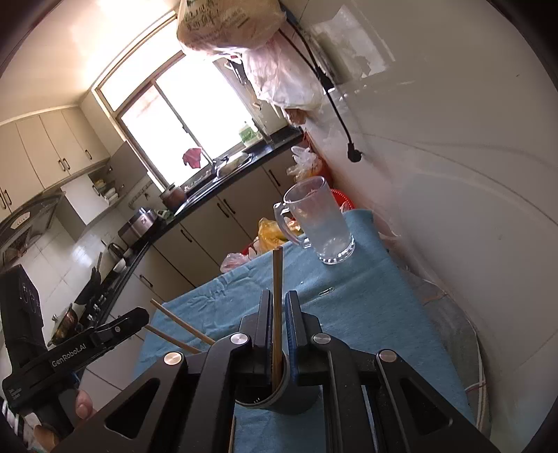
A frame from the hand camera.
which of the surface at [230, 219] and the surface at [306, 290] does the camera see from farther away the surface at [230, 219]
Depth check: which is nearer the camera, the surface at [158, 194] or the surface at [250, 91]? the surface at [250, 91]
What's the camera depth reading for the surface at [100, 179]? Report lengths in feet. roughly 5 ft
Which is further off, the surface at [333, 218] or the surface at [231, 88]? the surface at [231, 88]
